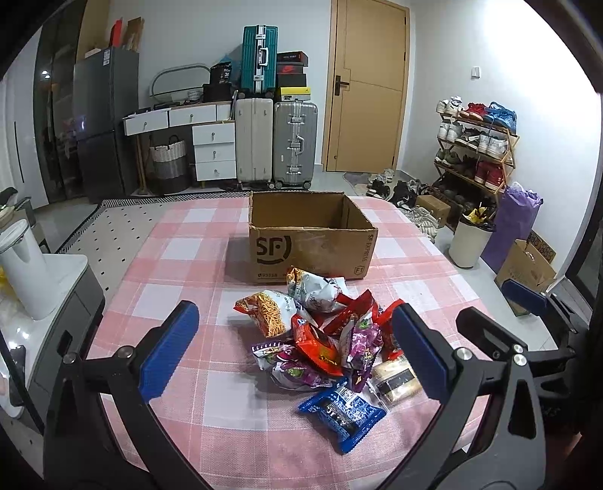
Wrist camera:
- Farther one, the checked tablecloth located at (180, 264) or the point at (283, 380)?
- the checked tablecloth located at (180, 264)
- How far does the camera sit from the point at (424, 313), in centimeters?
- 37 centimeters
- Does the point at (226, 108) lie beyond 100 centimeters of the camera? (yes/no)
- yes
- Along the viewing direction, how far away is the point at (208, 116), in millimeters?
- 2039 millimeters
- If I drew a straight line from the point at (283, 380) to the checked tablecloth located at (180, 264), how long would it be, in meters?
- 0.35 meters
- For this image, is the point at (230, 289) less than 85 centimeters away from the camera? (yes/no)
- yes
